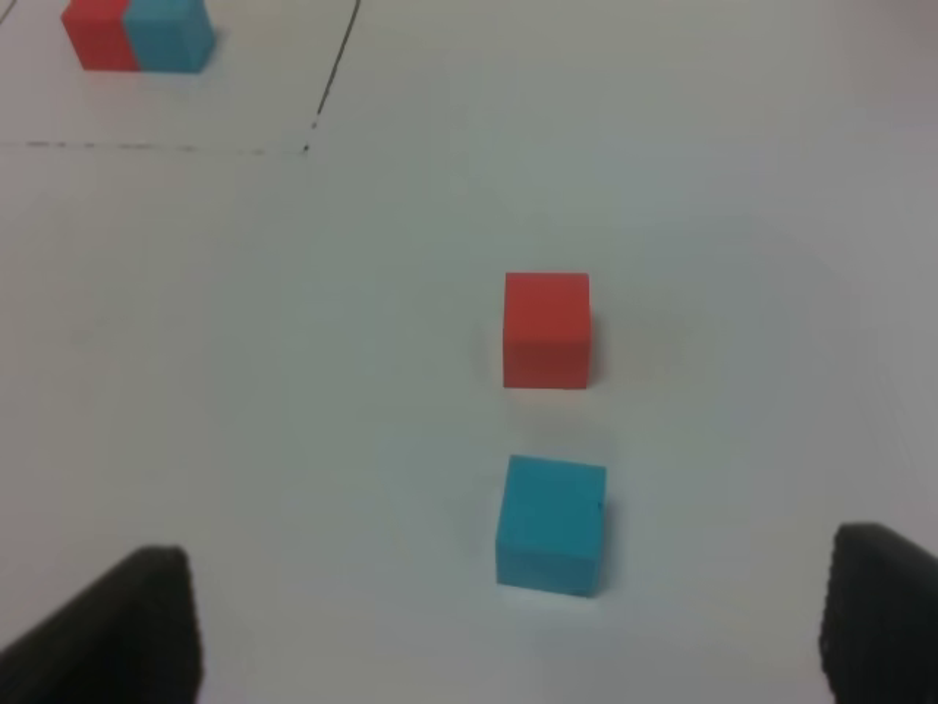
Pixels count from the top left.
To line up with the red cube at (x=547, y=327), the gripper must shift right.
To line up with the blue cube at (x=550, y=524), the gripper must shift right.
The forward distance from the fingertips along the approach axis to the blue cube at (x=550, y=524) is 19 centimetres.
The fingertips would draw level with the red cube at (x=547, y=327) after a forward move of 27 centimetres.
